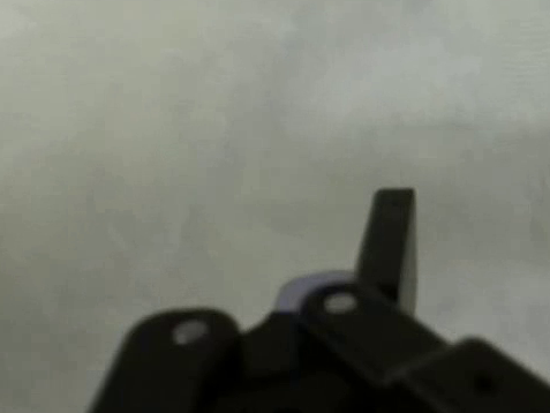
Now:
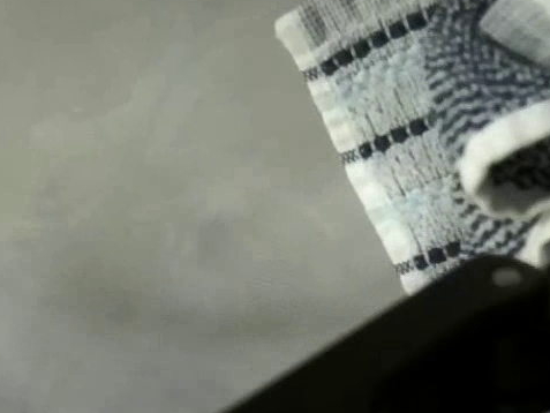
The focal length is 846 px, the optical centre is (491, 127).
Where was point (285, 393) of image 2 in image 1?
on the gripper
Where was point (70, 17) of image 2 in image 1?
out of view
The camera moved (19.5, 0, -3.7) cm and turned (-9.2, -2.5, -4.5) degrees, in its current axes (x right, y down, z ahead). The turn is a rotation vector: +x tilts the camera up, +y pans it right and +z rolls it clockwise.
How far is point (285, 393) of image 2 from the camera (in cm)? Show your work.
In image 1: it moves with the camera, so can't triangulate
Estimated depth ≈ 9.6 cm
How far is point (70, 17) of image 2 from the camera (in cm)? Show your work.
In image 1: out of view, so can't triangulate
Estimated depth ≈ 25.0 cm
